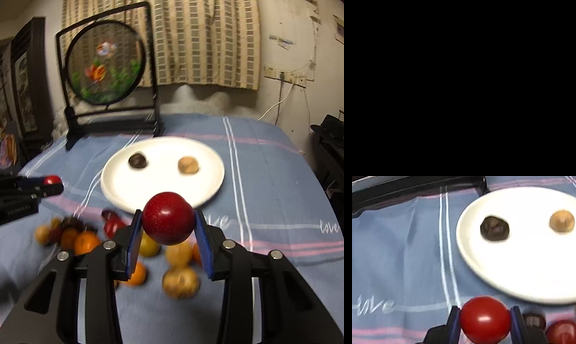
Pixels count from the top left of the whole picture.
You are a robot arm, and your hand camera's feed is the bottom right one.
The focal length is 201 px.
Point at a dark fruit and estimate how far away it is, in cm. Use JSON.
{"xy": [494, 228], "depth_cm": 29.9}
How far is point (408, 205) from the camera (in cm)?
40.3
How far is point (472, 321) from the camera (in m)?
0.11
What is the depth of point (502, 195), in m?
0.36
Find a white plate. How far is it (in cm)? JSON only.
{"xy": [538, 278], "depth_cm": 26.2}
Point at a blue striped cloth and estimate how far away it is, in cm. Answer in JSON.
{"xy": [370, 265], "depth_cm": 28.9}
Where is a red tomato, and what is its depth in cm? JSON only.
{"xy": [484, 320], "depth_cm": 10.8}
